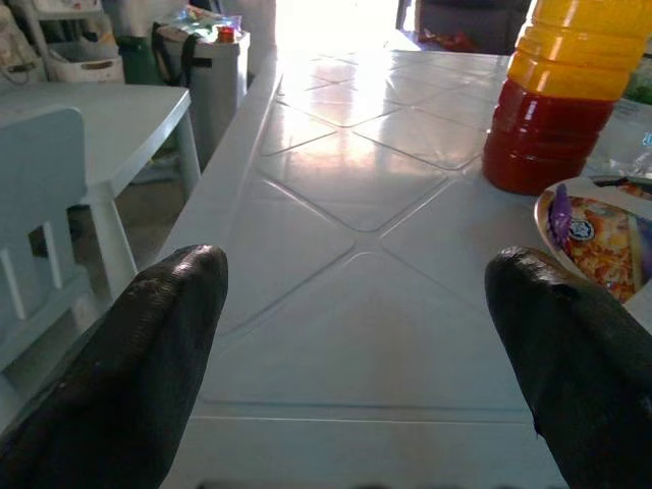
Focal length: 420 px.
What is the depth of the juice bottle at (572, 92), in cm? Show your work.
Actual size ≈ 6.7 cm
Endpoints: (509, 68), (612, 108)
Size in the image = √((612 − 509)² + (108 − 68)²) = 110 px
Distance = focal length × actual size / size in the image = 420 × 6.7 / 110 = 25.6 cm
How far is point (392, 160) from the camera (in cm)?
32.0
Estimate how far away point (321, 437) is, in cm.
12.7
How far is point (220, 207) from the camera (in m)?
0.24
